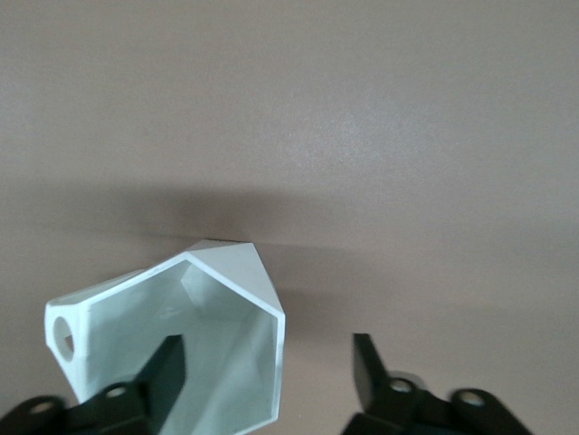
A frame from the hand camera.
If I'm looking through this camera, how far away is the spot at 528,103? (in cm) Somewhere near 21.0 centimeters.
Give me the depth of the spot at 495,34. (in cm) Estimated at 20.5 centimeters.
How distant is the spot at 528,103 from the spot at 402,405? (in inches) Somewhere around 7.9 inches.
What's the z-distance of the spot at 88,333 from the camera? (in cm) About 14.6 centimeters.
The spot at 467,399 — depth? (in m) That's 0.100 meters.
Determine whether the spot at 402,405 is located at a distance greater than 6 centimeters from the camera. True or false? True
